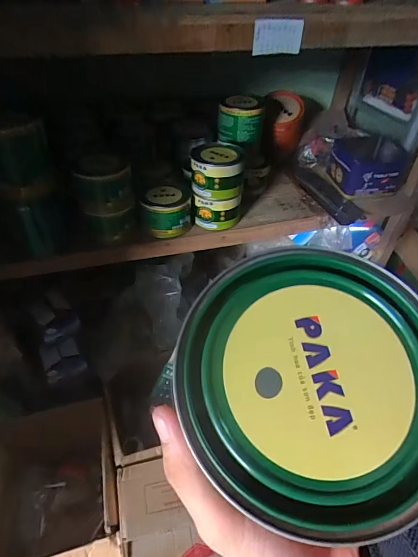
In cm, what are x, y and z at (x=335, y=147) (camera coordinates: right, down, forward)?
(31.5, -32.6, 86.5)

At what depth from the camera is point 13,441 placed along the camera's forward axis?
79.4 centimetres

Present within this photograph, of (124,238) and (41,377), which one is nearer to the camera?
(124,238)

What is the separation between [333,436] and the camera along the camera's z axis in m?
0.120

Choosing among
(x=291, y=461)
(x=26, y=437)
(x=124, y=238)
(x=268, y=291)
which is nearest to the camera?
(x=291, y=461)

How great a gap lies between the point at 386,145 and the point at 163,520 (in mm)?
970

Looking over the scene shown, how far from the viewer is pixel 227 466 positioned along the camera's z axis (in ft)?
0.378

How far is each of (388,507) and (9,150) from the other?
1.954 ft

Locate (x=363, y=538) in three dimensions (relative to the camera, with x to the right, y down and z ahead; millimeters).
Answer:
(47, 79, 106)

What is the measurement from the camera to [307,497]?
0.365 feet

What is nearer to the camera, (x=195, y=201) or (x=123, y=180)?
(x=123, y=180)

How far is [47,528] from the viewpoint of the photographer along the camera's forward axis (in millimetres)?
760

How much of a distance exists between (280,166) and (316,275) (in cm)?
78.3

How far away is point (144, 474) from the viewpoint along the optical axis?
689 millimetres

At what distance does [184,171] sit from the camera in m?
0.761

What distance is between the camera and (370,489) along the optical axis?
0.112 m

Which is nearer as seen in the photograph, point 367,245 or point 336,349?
point 336,349

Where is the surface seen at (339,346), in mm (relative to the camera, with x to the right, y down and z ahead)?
(50, 26, 133)

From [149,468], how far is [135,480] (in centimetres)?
3.3

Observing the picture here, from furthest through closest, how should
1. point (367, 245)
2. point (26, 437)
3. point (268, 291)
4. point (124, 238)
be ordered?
1. point (367, 245)
2. point (26, 437)
3. point (124, 238)
4. point (268, 291)

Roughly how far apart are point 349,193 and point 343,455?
0.797 m

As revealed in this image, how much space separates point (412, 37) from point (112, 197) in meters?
0.599

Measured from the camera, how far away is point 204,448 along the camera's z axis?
0.386ft
